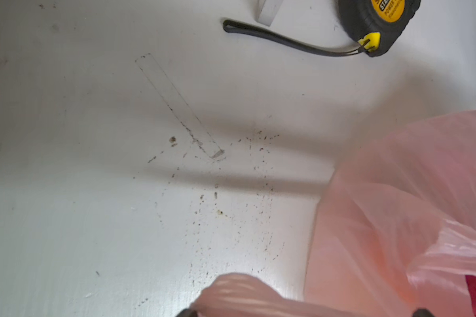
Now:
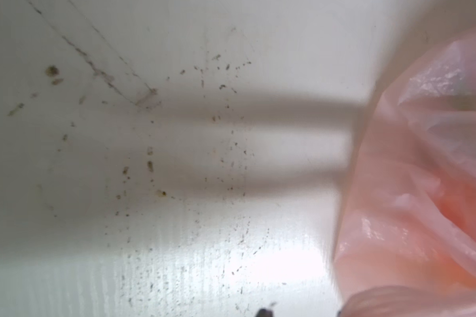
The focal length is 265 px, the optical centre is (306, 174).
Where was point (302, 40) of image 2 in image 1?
[311, 121]
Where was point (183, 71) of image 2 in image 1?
[239, 140]
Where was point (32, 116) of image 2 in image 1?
[159, 163]
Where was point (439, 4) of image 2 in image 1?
[404, 98]
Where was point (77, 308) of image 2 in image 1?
[163, 282]
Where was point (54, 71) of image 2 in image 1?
[173, 139]
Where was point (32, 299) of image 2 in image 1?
[140, 272]
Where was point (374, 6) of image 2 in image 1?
[358, 100]
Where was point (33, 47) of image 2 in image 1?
[165, 127]
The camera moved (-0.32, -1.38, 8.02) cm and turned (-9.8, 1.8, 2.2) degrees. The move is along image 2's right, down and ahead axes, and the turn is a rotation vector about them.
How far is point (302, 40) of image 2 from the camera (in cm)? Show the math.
Same point in image 1: (311, 121)
Lens distortion: small, but non-square pixels can throw off triangulation
Depth by eye ≈ 15.1 cm
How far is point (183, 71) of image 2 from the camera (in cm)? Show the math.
Same point in image 1: (239, 140)
Lens distortion: small, but non-square pixels can throw off triangulation
Depth by eye ≈ 13.0 cm
